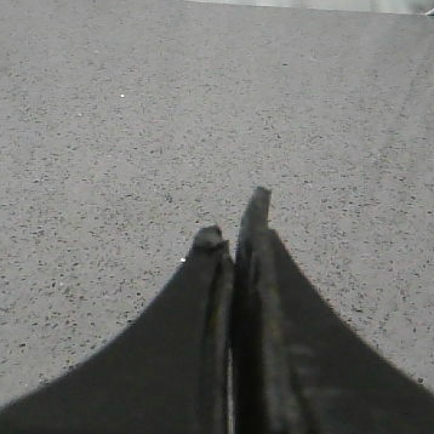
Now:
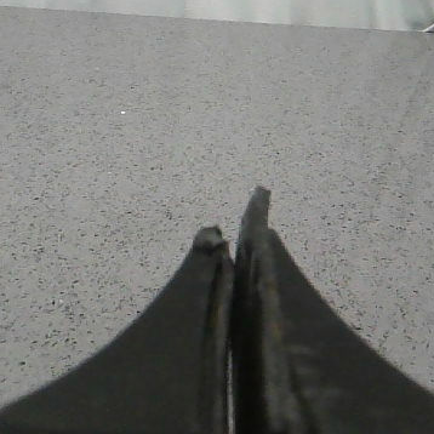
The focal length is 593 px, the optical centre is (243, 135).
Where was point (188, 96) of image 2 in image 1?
[188, 79]
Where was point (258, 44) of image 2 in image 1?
[259, 27]
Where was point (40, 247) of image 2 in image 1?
[40, 230]
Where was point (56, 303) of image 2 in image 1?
[56, 286]
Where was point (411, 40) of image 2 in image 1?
[413, 23]
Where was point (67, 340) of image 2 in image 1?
[67, 322]
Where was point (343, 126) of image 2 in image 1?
[344, 110]
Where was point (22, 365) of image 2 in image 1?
[22, 347]
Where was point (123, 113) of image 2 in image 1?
[122, 96]
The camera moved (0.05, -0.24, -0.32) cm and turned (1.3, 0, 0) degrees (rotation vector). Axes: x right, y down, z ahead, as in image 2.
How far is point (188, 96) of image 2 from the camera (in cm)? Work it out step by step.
Match in image 1: (188, 79)
Lens distortion: small
Corrected for the turn = (188, 79) rotated by (-1.3, 0, 0) degrees = (188, 93)
Disparity in y = 93 − 96 = -3 px, too small to triangulate
Depth by eye ≈ 59.1 cm
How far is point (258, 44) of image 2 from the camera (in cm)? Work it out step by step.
Match in image 1: (259, 27)
Lens distortion: small
Corrected for the turn = (259, 27) rotated by (-1.3, 0, 0) degrees = (259, 41)
Disparity in y = 41 − 44 = -3 px, too small to triangulate
Depth by eye ≈ 73.0 cm
